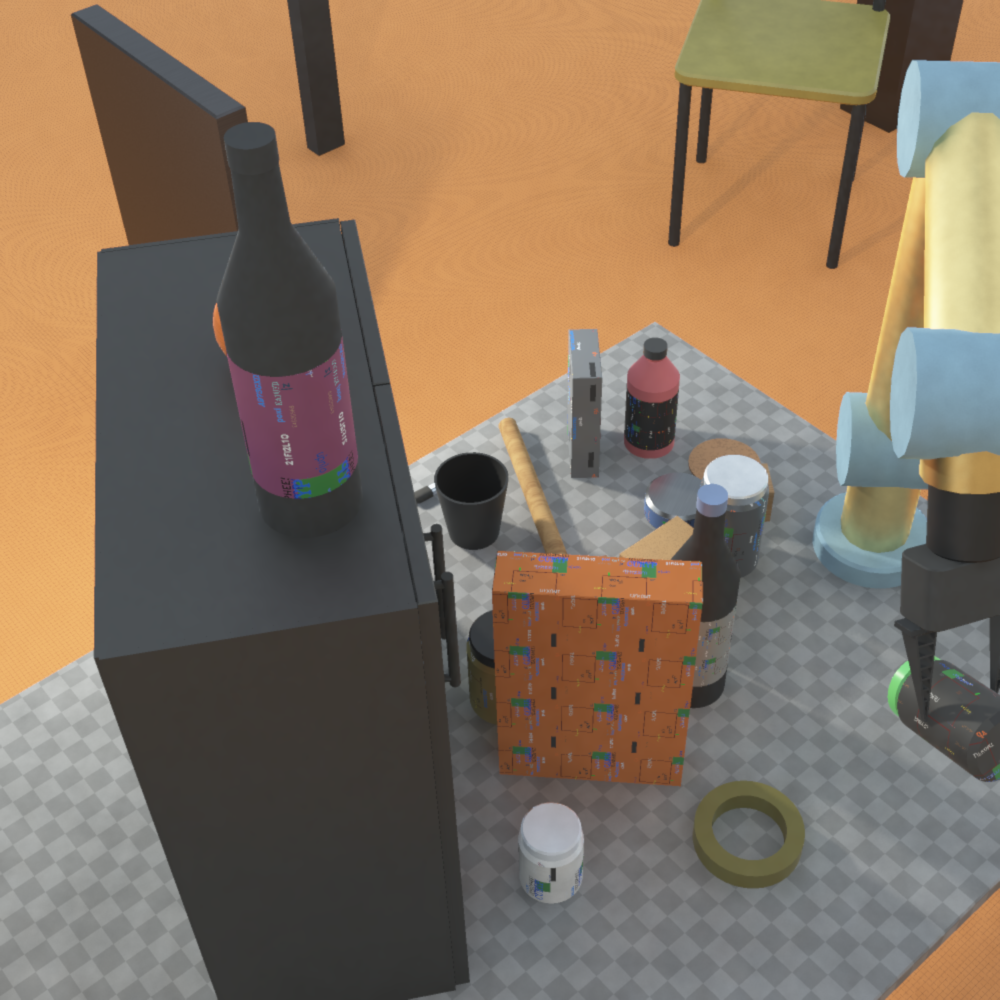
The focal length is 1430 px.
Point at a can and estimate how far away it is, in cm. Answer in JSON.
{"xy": [671, 498], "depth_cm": 177.7}
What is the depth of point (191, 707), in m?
0.994
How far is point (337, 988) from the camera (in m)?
1.320
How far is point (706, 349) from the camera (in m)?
3.180
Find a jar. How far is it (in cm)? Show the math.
Location: (953, 717)
Opposite edges: (933, 745), (979, 682)
Span in pixels = sqrt((979 - 933)**2 + (745 - 682)**2) = 78 px
True span ~ 6.9 cm
Depth = focal length * true span / span in pixels = 1430 * 6.9 / 78 = 126.5 cm
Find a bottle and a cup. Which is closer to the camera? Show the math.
Bottle: pixel (285, 353), depth ~ 89.5 cm
Cup: pixel (472, 486), depth ~ 178.6 cm
Depths: 89.5 < 178.6
Closer: bottle
